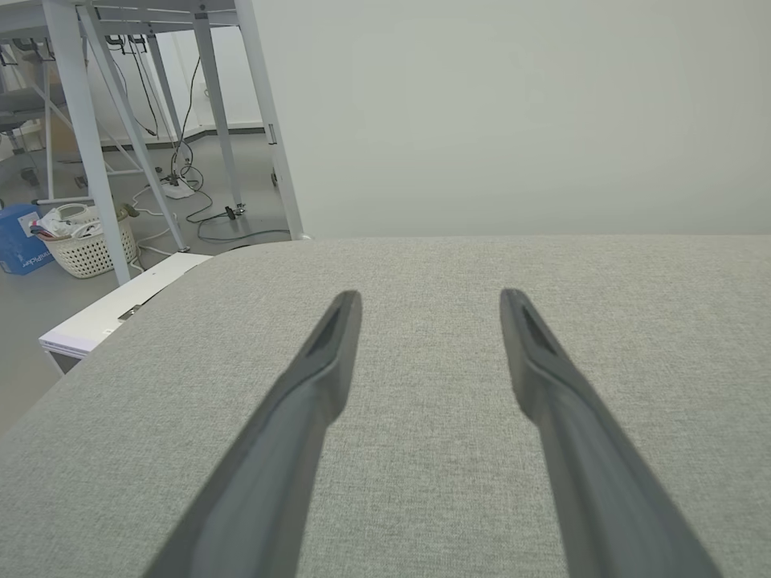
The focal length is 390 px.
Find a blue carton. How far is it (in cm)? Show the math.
Pixel: (9, 237)
Endpoints: (4, 208), (28, 273)
Apparent span = sqrt((28 - 4)^2 + (273 - 208)^2) = 69 px
Real span ≈ 23.1 cm
Depth = focal length * real span / apparent span = 390 * 23.1 / 69 = 130.6 cm
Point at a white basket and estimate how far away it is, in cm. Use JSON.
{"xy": [90, 241], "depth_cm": 120.4}
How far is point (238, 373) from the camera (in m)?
0.30
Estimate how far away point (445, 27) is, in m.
0.56
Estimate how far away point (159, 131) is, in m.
2.45
